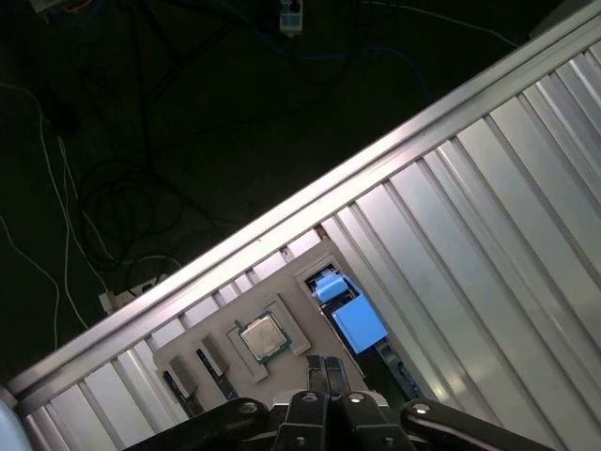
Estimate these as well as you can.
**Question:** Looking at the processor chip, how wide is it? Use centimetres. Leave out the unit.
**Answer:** 3.4

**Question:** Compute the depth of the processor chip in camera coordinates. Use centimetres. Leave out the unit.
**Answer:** 34.1

